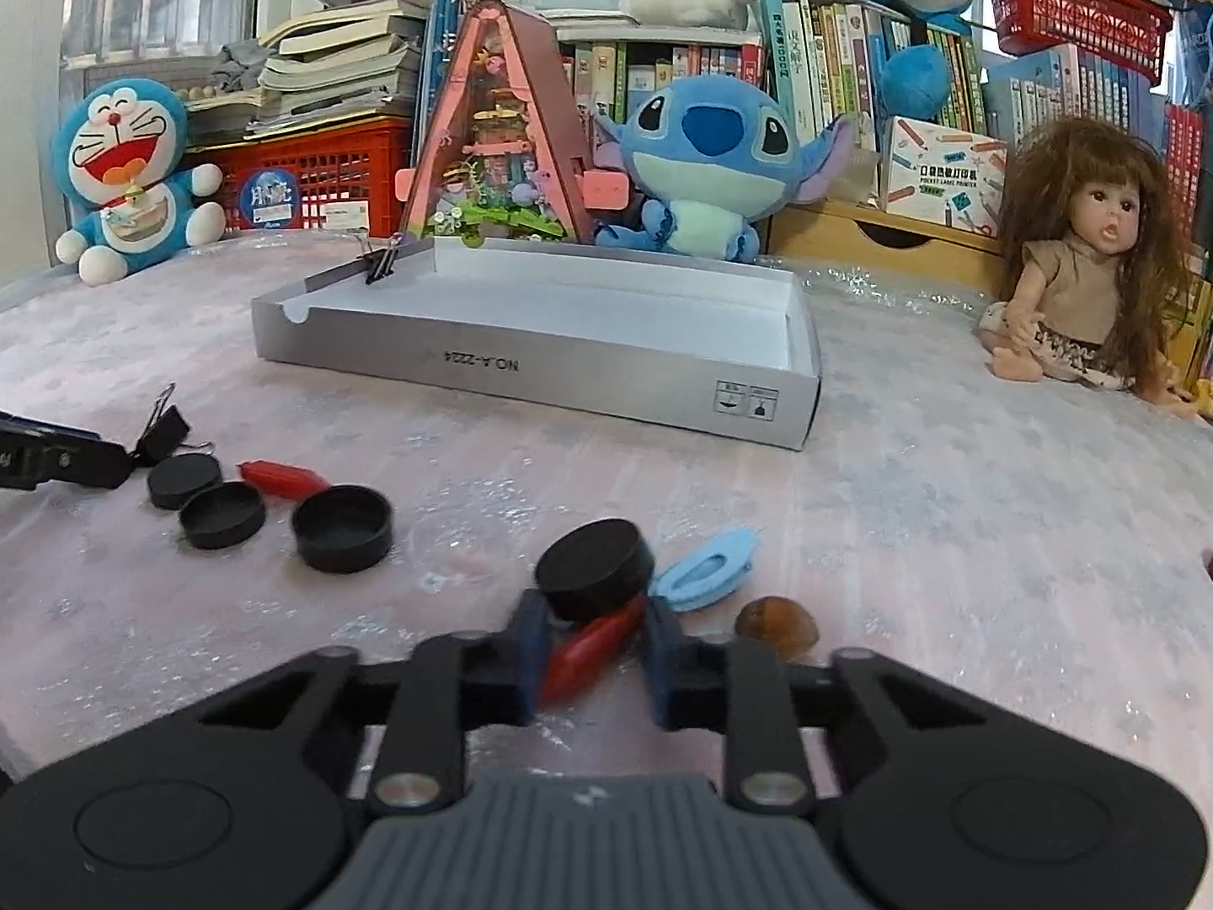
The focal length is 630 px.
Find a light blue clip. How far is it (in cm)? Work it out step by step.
Location: (710, 574)
Endpoints: (696, 552), (725, 597)
Size in the image = √((725 − 696)² + (597 − 552)²) = 54 px
Real size ≈ 1.6 cm
Distance = focal length × real size / size in the image = 630 × 1.6 / 54 = 18.7 cm
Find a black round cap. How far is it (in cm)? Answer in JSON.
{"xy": [598, 566], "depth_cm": 14.9}
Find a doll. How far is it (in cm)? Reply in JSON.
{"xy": [1089, 243], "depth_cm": 36.8}
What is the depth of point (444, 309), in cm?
41.2
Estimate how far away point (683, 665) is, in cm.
9.5
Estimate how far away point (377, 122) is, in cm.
56.1
